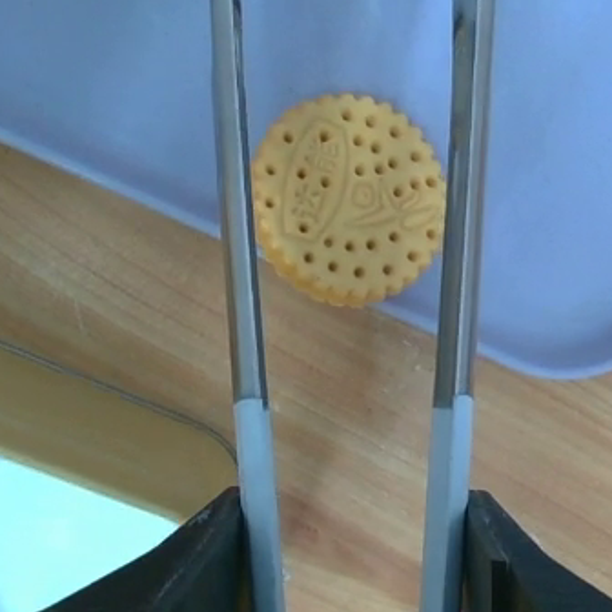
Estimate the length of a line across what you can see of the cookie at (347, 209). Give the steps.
True span ≈ 4.8 cm
Edge pixels: (347, 95), (347, 305)
Span in pixels = 305 − 95 = 210 px
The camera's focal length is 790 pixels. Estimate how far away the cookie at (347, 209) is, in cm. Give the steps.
Distance from the camera = focal length × true span / span in pixels = 790 × 4.8 / 210 = 18.1 cm
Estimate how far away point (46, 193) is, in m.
0.188
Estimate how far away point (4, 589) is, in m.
0.204
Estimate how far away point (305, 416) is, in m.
0.213
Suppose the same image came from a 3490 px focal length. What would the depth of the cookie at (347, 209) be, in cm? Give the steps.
Distance from the camera = focal length × true span / span in pixels = 3490 × 4.8 / 210 = 79.8 cm
